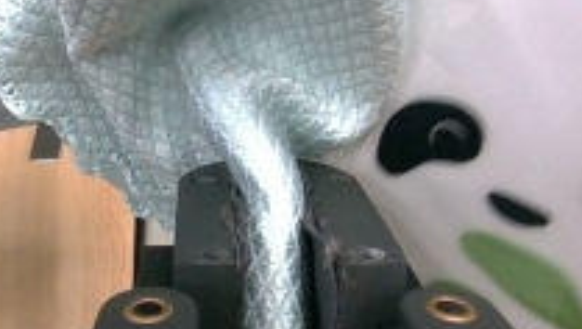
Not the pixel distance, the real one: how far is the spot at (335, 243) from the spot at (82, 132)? About 62mm
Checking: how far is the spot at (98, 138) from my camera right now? About 115mm
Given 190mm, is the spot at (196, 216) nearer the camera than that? Yes
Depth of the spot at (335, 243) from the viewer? About 78mm
